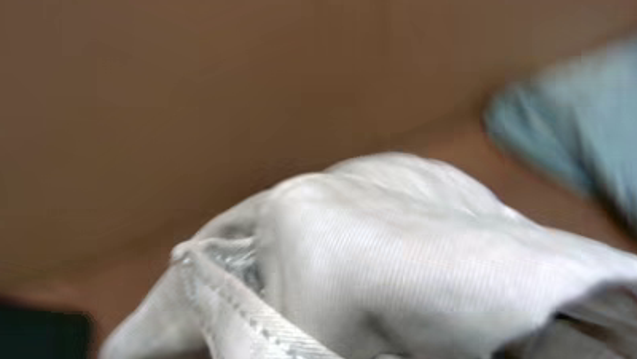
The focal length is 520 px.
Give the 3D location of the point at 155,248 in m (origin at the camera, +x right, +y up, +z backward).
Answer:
(-0.198, -0.083, -0.618)

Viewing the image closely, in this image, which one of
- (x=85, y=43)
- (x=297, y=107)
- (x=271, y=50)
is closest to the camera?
(x=85, y=43)

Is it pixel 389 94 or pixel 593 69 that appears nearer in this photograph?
pixel 389 94

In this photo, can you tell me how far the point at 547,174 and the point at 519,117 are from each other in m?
0.07

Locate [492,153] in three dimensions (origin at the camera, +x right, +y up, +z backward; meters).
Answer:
(0.211, 0.031, -0.634)

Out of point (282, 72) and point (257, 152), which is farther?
point (257, 152)

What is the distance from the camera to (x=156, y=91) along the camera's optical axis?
44.3cm

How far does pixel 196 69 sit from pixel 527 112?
38.7 cm

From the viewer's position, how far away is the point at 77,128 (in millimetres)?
443

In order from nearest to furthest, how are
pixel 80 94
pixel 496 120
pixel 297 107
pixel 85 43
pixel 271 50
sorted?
1. pixel 85 43
2. pixel 80 94
3. pixel 271 50
4. pixel 297 107
5. pixel 496 120

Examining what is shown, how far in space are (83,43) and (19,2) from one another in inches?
2.03

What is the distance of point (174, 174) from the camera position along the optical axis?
1.776 feet

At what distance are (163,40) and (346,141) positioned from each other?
263 mm

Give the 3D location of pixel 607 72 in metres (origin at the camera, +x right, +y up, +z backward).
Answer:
(0.353, 0.130, -0.642)

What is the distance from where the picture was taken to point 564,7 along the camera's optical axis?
570 millimetres

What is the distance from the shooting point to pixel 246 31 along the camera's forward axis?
0.43 m

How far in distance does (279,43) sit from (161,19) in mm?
107

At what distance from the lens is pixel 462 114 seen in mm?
658

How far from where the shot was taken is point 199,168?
1.804 feet

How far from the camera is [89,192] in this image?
516 millimetres

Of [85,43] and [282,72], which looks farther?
[282,72]

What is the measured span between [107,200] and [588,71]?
0.59 m

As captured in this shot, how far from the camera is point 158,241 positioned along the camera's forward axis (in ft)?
2.04
